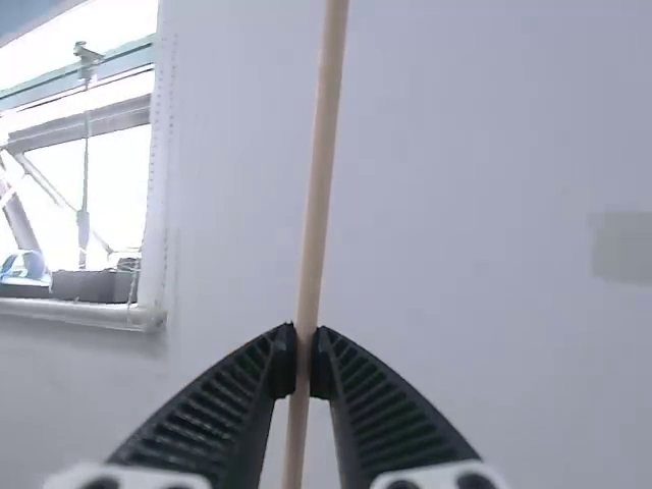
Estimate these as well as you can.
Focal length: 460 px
I'd like the distance from the camera to the spot at pixel (242, 165). Give it in inches. -> 22.8
I'd like the distance from the camera to the spot at pixel (548, 178). Give it in inches. -> 16.1
I'd like the distance from the camera to the spot at pixel (16, 152). Give it in inches. -> 46.2
I'd like the distance from the camera to the spot at pixel (125, 162). Give it in inches. -> 33.7
I'd like the distance from the camera to the spot at pixel (377, 422). Give it in inches. -> 3.5
I'd like the distance from the camera to the spot at pixel (100, 399). Give it in inches. -> 27.5
